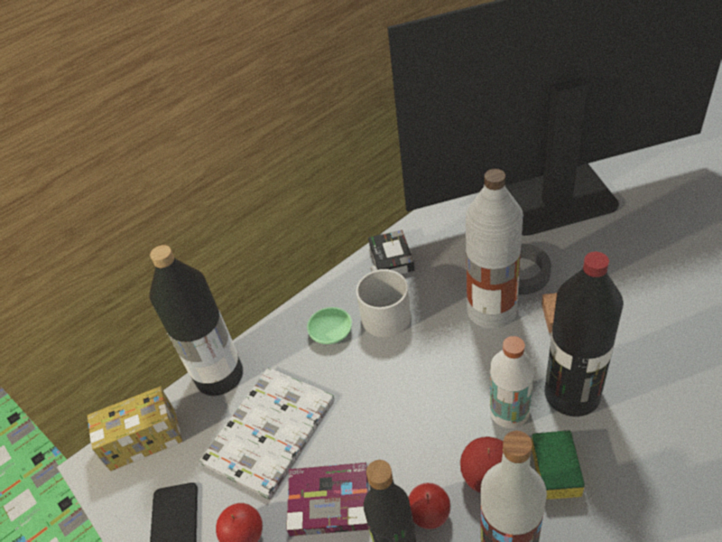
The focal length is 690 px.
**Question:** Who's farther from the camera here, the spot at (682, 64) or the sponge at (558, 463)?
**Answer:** spot at (682, 64)

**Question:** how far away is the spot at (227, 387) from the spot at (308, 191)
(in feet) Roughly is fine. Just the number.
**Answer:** 2

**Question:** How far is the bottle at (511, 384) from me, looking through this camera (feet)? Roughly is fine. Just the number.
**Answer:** 3

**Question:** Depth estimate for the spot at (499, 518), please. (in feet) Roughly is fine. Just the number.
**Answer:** 3

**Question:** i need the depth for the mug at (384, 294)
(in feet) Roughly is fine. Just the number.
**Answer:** 4

